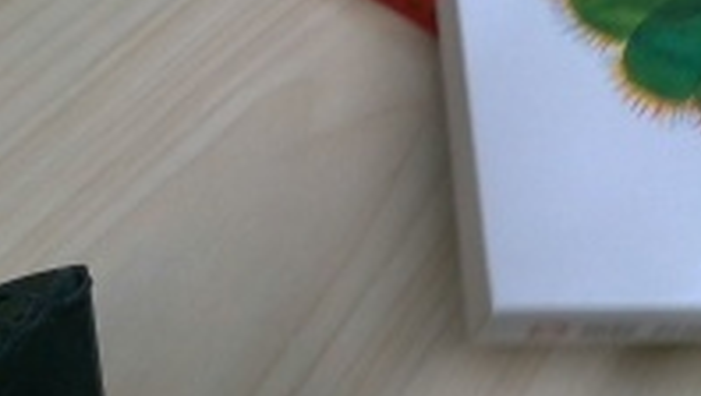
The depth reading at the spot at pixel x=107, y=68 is 0.157 meters.
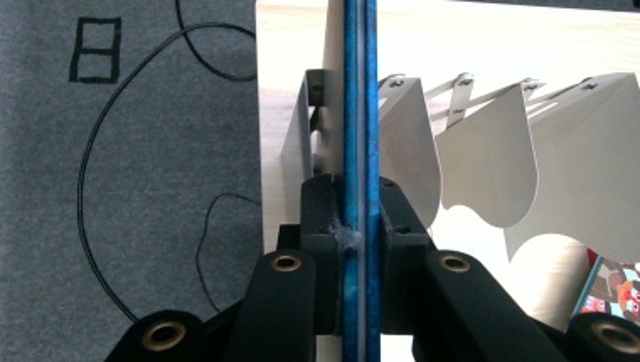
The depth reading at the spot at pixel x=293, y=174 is 0.367 meters.
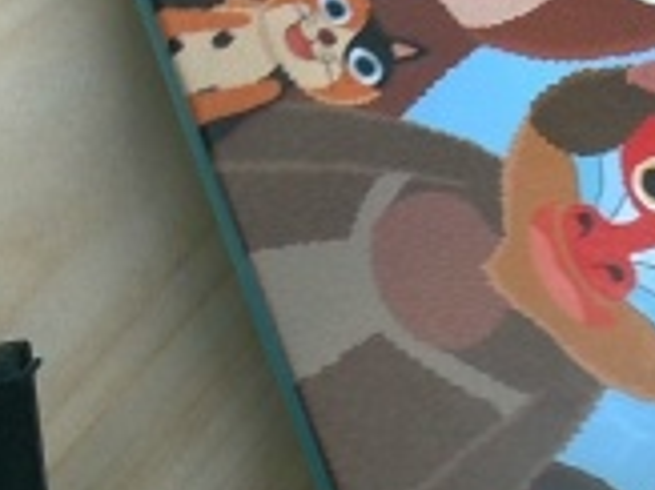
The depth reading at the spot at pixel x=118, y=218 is 0.119 meters.
